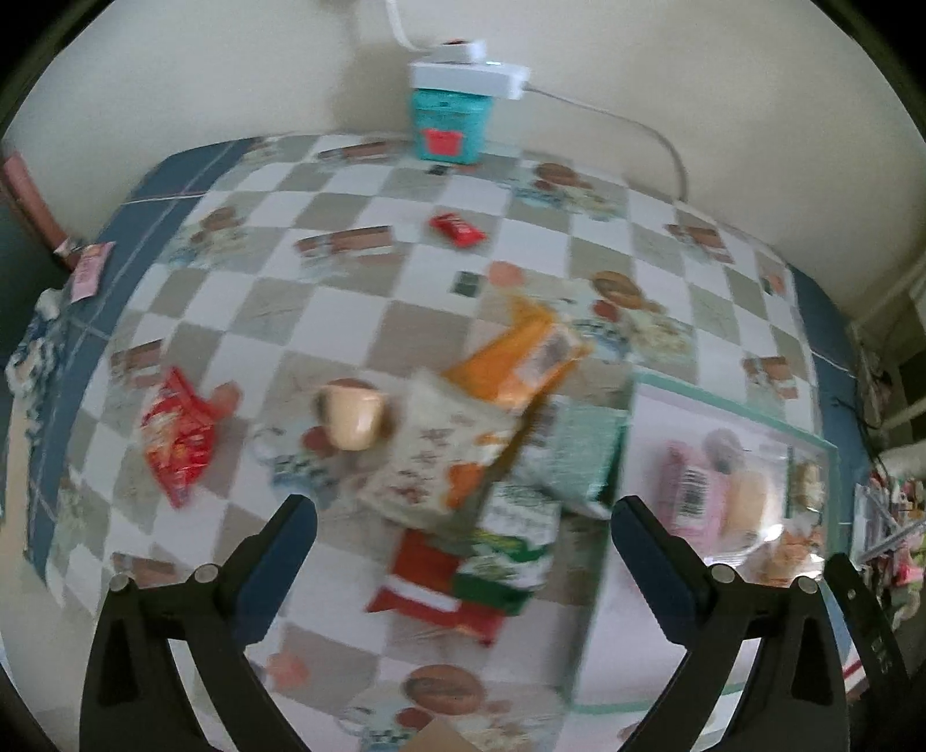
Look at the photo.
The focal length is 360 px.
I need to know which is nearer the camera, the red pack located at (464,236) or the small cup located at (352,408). the small cup
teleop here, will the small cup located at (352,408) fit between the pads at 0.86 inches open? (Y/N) N
